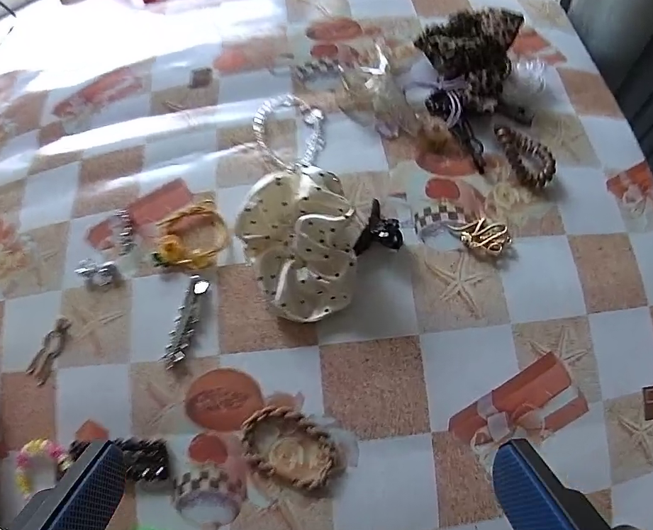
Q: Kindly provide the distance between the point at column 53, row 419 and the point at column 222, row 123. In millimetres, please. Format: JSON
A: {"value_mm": 274}
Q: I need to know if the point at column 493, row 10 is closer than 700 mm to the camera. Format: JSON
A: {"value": true}
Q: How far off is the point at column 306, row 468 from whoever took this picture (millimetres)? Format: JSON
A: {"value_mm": 250}
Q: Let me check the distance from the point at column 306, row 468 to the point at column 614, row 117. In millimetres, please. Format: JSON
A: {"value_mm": 428}
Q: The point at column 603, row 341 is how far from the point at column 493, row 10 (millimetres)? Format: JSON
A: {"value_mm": 298}
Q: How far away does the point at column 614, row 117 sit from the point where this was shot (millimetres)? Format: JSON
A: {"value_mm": 355}
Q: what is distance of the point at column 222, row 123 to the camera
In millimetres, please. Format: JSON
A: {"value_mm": 353}
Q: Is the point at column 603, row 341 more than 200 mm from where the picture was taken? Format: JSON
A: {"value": true}
